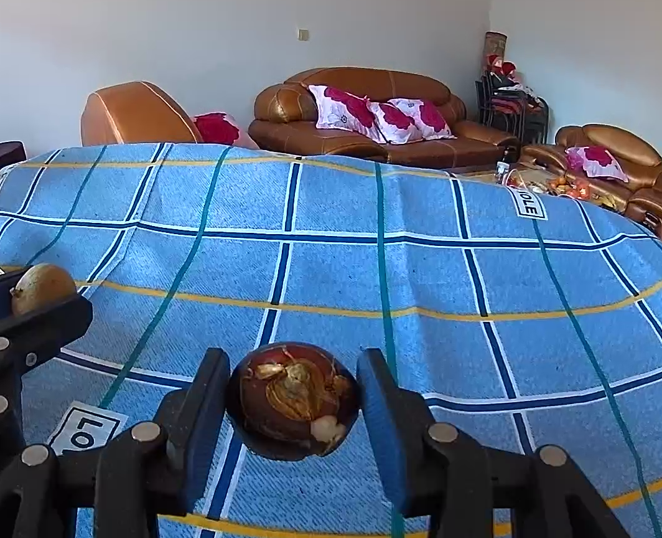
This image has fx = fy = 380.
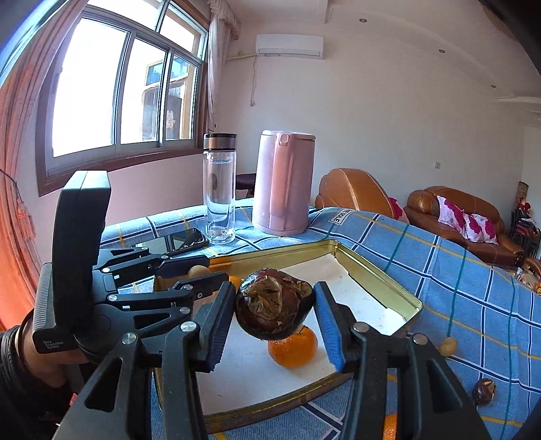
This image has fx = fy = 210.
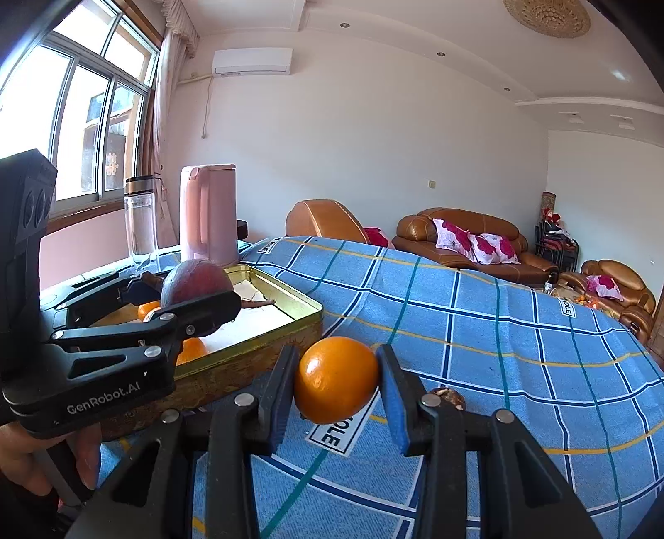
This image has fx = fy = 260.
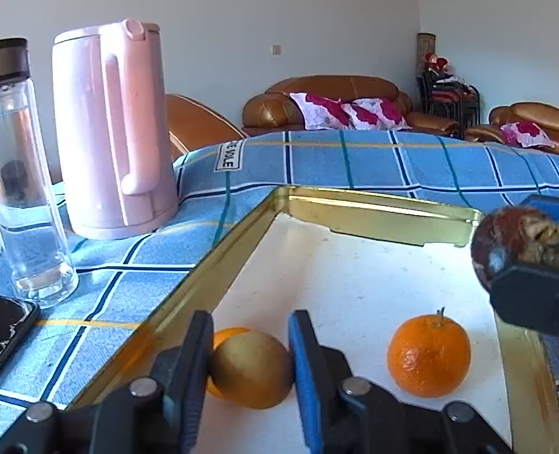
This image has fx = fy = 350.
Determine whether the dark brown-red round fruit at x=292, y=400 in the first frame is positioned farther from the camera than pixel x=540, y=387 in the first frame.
no
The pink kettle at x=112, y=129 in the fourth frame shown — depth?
11.4 inches
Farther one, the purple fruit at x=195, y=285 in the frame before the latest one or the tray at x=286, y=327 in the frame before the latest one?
the tray
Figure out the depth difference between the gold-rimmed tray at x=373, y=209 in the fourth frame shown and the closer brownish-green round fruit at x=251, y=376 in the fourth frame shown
8.4 inches
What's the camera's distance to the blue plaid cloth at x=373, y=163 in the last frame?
17.6 inches
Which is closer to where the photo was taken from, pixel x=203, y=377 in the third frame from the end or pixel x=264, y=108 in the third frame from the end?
pixel x=203, y=377 in the third frame from the end
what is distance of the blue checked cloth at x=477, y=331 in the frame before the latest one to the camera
13.2 inches
